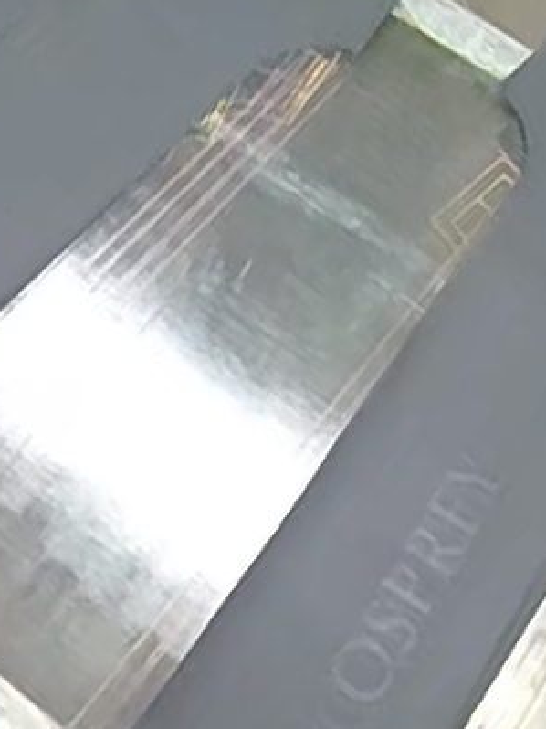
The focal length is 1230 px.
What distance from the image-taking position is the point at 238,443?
710mm

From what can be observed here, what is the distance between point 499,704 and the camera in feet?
2.153

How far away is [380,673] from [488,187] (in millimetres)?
310

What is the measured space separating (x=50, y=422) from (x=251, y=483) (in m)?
0.117

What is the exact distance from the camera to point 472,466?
708 mm

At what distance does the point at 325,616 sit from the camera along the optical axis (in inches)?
26.29

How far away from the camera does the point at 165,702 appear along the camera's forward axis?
0.642m

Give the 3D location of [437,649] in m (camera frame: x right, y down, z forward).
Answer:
(0.087, 0.149, 0.667)

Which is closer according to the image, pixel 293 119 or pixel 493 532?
pixel 493 532

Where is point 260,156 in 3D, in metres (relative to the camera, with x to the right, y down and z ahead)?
(-0.008, -0.134, 0.788)

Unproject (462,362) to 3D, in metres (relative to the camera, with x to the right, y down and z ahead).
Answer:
(0.113, -0.001, 0.737)

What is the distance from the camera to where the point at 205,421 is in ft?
2.343

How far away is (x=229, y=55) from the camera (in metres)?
0.802

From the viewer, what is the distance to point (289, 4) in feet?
2.709

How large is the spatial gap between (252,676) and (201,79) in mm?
375

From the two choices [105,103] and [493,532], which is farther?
[105,103]

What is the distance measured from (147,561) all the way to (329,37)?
1.224ft

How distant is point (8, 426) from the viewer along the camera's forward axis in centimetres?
69.5

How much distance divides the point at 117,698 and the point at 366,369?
23.0cm

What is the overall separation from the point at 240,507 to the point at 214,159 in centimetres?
22.9
